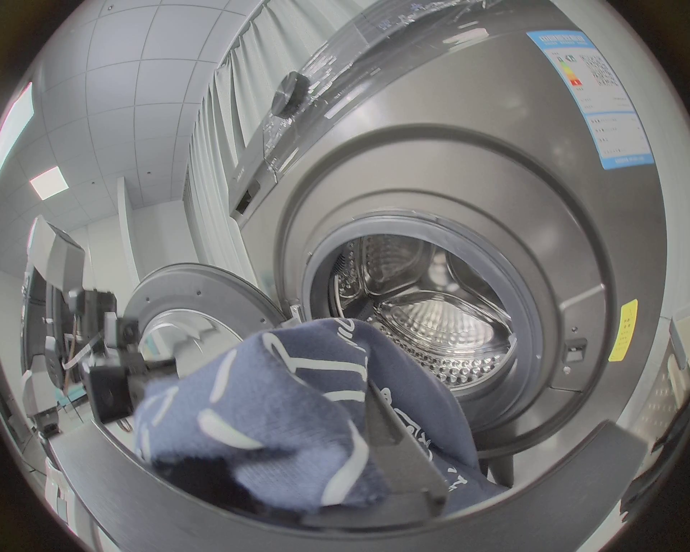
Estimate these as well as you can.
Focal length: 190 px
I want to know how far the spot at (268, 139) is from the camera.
21.4 centimeters

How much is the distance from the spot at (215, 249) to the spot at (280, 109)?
211.1 centimeters

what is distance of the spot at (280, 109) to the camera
16.4 centimeters

